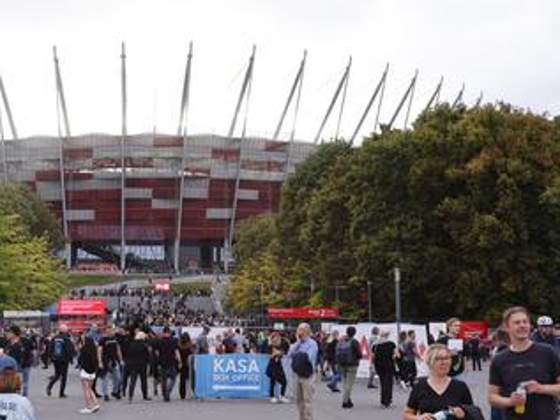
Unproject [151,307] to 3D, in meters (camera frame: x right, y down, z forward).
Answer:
(-11.20, 8.51, 76.37)

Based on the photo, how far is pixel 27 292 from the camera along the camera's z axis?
208ft

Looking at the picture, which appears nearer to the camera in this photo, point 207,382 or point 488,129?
point 207,382

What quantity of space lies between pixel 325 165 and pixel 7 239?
24.3m

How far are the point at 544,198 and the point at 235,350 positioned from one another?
58.9 ft

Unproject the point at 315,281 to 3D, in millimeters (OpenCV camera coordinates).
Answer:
(1966, 4031, 50264)

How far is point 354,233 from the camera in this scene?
144 ft

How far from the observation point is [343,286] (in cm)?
4593

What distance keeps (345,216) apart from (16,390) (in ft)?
135

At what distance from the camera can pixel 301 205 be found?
56196 mm

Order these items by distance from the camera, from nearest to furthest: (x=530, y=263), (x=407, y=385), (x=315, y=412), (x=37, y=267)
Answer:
(x=315, y=412)
(x=407, y=385)
(x=530, y=263)
(x=37, y=267)

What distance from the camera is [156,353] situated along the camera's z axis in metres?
21.2

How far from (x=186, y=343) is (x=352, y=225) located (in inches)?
880

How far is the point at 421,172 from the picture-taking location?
41653mm

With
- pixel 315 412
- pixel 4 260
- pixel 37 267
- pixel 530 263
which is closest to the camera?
pixel 315 412

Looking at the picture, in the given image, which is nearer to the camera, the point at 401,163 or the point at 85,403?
the point at 85,403

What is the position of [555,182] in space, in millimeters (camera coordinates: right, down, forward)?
(11970, -1203, 39501)

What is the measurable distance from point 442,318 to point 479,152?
840cm

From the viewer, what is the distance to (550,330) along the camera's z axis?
14.9m

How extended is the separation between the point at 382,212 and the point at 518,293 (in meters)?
7.26

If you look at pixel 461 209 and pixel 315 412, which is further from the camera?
pixel 461 209

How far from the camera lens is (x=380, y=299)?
1774 inches

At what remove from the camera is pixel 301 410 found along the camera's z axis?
14.7 m
